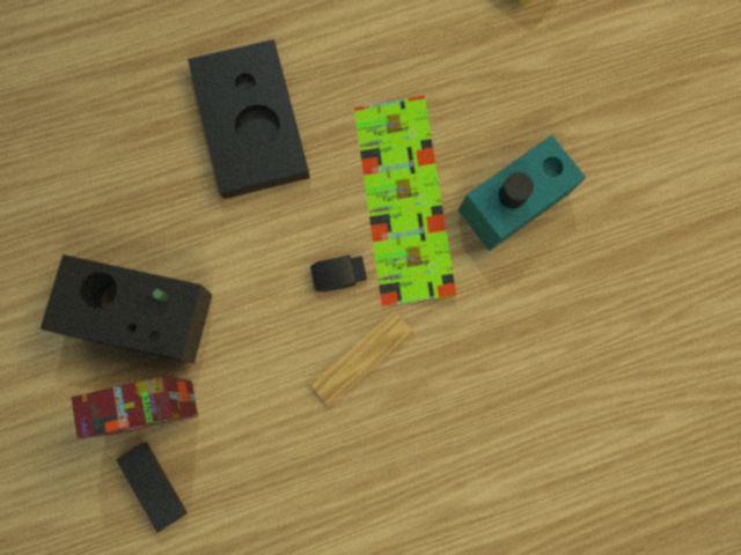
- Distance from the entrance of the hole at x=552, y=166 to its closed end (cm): 0.9 cm
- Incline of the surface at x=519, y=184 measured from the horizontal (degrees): 0°
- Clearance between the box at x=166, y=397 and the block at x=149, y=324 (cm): 1.1 cm
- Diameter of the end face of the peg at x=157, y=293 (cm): 0.6 cm
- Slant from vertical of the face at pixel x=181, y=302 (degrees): 90°
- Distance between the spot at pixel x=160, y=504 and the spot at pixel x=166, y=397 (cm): 9.1 cm
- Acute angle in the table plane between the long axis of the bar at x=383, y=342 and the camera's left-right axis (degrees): 40°
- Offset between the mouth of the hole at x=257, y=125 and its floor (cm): 0.9 cm
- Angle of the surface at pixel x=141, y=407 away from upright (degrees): 90°
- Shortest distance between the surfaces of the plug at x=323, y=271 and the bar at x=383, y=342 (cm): 2.9 cm
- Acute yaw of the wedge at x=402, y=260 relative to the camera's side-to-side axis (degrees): 82°
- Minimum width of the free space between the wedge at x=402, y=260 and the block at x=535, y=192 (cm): 1.2 cm
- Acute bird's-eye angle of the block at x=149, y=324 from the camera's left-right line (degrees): 12°
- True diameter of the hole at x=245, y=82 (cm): 1.5 cm
